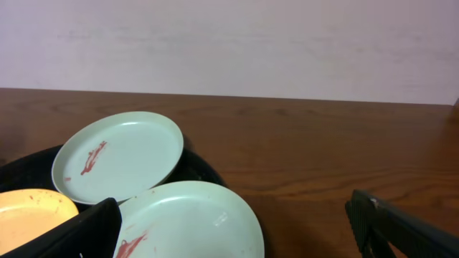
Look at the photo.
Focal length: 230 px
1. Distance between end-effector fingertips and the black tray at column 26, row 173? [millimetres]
It measures 384 mm.
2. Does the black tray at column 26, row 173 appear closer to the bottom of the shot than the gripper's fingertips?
No.
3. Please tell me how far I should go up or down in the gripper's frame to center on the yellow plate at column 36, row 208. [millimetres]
It's 137 mm down.
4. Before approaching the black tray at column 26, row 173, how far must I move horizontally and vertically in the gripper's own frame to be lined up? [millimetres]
Move 297 mm left and 129 mm down.
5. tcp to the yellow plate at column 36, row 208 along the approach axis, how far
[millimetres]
143 mm from the fingertips.
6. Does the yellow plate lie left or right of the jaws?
Left, no doubt.
